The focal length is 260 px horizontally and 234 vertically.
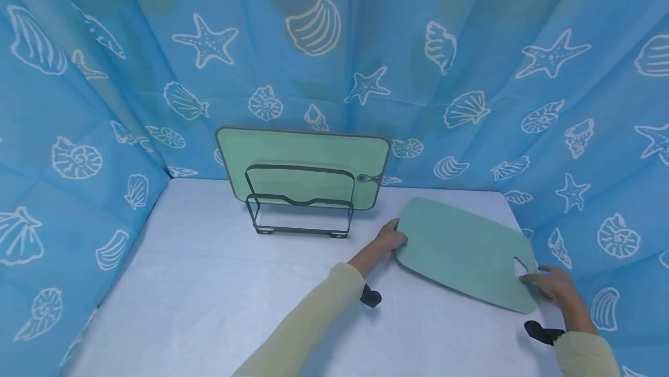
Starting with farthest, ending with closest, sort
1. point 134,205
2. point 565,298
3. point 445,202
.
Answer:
point 445,202 > point 134,205 > point 565,298

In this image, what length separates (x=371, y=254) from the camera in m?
0.51

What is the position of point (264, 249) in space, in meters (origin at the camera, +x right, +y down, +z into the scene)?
(-0.160, 0.164, 0.641)

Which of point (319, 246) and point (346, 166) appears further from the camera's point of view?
point (319, 246)

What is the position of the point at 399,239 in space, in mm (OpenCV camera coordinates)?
(149, 117, 550)

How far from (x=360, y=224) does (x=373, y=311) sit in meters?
0.23

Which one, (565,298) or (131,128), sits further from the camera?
(131,128)

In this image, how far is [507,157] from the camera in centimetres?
67.7

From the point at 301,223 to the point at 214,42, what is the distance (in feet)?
1.50

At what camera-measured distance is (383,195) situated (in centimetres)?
74.0

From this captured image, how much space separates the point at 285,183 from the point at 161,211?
34.8 cm

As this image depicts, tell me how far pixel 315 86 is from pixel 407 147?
28.3 cm

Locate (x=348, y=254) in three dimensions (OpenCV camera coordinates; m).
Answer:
(0.048, 0.178, 0.636)

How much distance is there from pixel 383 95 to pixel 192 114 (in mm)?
418

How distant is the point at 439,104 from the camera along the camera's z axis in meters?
0.54

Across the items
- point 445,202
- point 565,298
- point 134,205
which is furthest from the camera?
point 445,202

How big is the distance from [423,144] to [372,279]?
1.260 ft

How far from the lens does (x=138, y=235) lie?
640mm

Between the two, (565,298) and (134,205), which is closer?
(565,298)

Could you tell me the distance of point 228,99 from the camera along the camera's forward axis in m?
0.54

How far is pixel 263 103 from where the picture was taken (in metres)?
0.56

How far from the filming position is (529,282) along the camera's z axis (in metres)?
0.59

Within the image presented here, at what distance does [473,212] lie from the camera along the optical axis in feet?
2.24
